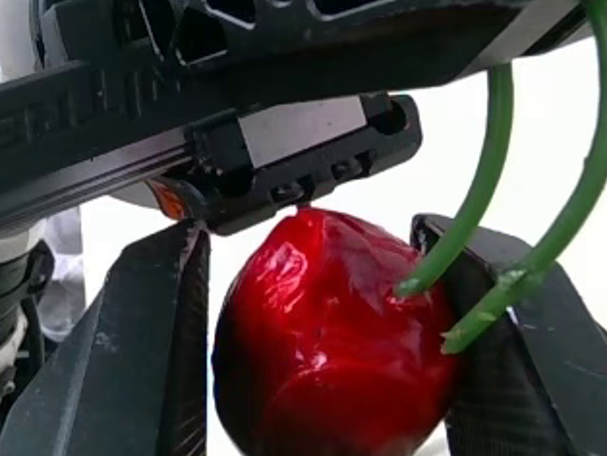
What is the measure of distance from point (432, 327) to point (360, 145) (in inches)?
1.75

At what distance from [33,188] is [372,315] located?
49 millimetres

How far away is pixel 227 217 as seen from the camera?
11.0 centimetres

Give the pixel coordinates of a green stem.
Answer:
(495,161)

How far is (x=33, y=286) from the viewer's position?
0.262 meters

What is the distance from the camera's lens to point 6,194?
3.74 inches

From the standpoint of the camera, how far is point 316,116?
10.8cm

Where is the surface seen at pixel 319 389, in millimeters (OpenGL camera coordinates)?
(1, -15, -72)

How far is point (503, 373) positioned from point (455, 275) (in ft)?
0.041

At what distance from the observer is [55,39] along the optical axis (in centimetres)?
10.1

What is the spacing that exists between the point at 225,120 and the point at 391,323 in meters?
0.042

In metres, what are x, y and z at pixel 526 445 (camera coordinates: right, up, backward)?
(0.018, -0.018, -0.065)

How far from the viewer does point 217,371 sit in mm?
86

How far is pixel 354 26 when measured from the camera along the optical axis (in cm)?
6.4

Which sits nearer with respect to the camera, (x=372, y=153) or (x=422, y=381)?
(x=422, y=381)

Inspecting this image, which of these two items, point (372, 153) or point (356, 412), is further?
point (372, 153)

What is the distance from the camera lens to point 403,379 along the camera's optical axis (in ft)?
0.239
